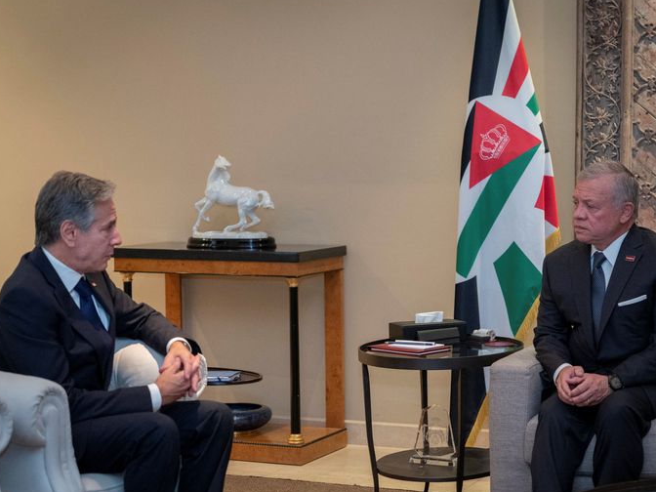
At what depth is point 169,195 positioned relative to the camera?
17.2 feet

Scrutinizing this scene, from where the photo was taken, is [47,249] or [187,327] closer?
[47,249]

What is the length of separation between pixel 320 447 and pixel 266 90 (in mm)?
1684

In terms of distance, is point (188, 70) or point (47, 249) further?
point (188, 70)

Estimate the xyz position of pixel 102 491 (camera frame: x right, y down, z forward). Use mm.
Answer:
(-598, 650, 2816)

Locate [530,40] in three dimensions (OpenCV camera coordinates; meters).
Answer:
(0.87, -0.88, 4.53)

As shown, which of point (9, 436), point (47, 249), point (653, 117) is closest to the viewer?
point (9, 436)

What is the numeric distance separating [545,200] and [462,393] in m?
1.00

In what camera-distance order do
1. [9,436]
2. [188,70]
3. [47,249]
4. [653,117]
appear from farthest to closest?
[188,70], [653,117], [47,249], [9,436]

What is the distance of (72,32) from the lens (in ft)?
17.8

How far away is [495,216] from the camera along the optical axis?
169 inches

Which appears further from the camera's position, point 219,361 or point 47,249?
point 219,361

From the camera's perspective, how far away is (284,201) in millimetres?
5032

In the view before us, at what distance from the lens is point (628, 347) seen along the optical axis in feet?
10.7

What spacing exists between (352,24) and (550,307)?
1.94 metres

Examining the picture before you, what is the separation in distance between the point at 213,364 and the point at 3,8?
2.18m

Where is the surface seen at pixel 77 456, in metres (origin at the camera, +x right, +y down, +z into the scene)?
(-0.67, 0.56, 2.84)

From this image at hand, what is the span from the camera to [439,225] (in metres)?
4.75

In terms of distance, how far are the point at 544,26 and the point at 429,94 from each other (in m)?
0.58

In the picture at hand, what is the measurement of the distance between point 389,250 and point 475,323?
70 cm

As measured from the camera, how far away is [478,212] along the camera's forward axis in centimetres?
431

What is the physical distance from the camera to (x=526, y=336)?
428 centimetres

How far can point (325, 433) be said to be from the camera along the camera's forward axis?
4841 mm
